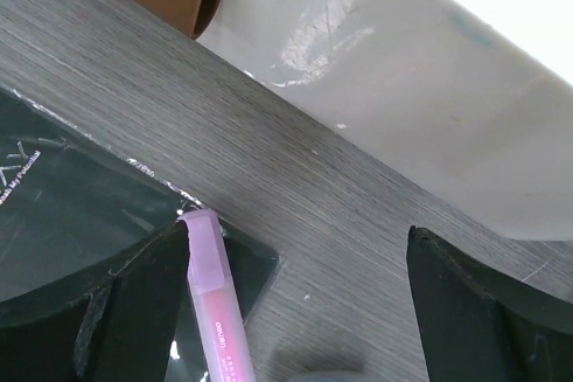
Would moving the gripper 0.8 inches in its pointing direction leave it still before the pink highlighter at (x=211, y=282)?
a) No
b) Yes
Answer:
b
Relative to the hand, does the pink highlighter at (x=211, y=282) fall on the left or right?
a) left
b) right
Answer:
a
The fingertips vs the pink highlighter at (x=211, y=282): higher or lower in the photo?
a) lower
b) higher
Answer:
b
